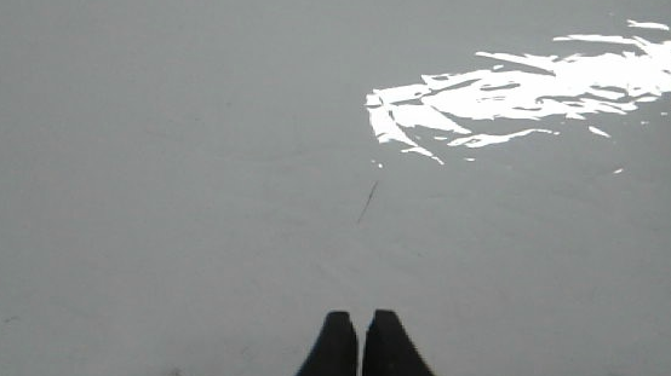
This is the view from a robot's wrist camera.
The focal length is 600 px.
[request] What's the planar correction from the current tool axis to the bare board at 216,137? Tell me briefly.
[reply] Just 5.3 cm left and 0.9 cm up.
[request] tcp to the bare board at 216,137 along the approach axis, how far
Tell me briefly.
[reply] About 12.3 cm.
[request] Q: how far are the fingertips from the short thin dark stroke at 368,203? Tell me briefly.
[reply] It's 10.1 cm.
